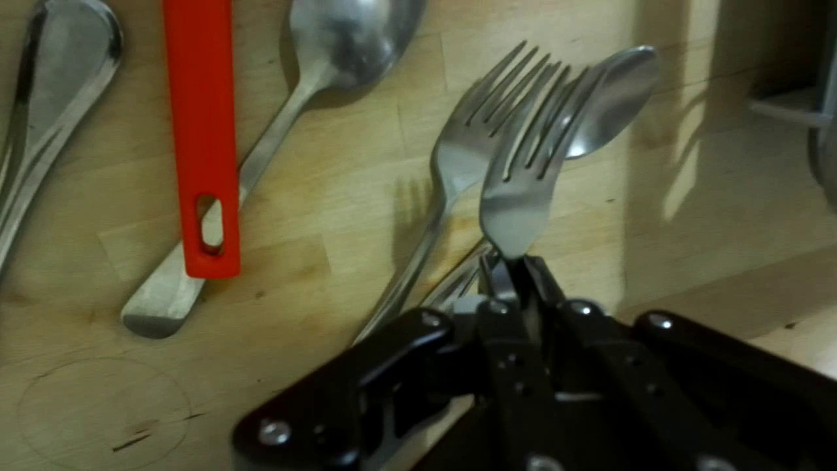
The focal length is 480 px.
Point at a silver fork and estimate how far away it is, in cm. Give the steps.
Location: (518, 188)
Edges: (505, 146), (560, 167)
Span in pixels = √((560 − 505)² + (167 − 146)²) = 59 px
Actual span ≈ 2.1 cm
Depth = focal length × actual span / span in pixels = 480 × 2.1 / 59 = 17.1 cm
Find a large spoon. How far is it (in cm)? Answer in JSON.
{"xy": [353, 33], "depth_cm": 16.8}
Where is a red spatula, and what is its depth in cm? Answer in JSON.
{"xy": [204, 38], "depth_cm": 15.5}
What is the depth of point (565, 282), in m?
0.26
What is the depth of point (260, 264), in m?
0.21
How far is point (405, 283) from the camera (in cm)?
22.6
